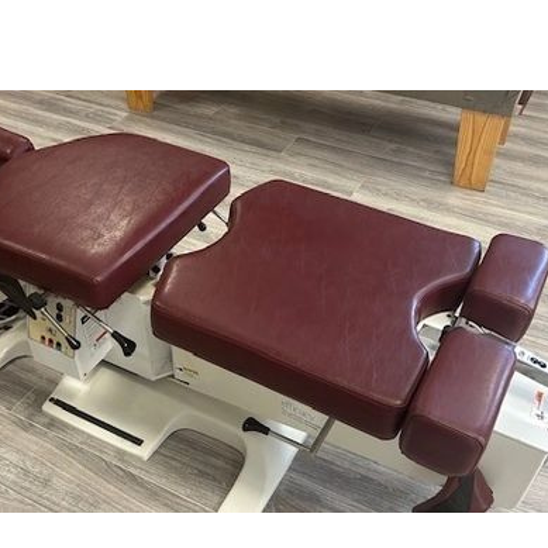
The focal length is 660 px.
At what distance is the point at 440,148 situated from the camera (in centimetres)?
244

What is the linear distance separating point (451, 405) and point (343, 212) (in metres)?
0.43

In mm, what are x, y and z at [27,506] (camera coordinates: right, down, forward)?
(-490, 462, 1284)

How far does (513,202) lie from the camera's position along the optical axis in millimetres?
2185

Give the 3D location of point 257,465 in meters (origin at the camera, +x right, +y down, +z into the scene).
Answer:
(-0.03, 0.38, 1.31)

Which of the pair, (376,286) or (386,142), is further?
(386,142)

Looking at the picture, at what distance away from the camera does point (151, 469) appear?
53.4 inches

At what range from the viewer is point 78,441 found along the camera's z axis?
4.60ft

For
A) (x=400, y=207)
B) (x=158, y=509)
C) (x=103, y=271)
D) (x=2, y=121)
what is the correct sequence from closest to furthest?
(x=103, y=271)
(x=158, y=509)
(x=400, y=207)
(x=2, y=121)

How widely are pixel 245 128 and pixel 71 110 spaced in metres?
0.71

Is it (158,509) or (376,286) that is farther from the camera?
(158,509)

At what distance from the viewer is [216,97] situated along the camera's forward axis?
273 centimetres

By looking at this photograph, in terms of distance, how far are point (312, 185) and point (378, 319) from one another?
51.1 inches

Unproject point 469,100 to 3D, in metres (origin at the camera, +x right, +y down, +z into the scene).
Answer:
(0.62, -0.55, 2.13)

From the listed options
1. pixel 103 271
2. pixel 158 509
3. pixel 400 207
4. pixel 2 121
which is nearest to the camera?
pixel 103 271

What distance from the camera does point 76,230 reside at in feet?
3.56

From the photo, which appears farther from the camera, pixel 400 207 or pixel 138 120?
pixel 138 120

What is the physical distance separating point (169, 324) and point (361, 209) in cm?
41

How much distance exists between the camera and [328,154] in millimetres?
2402

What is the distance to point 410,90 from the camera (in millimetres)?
2277

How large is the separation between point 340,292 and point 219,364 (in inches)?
8.6

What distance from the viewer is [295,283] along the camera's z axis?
1037mm

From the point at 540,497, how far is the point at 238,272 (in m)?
0.81
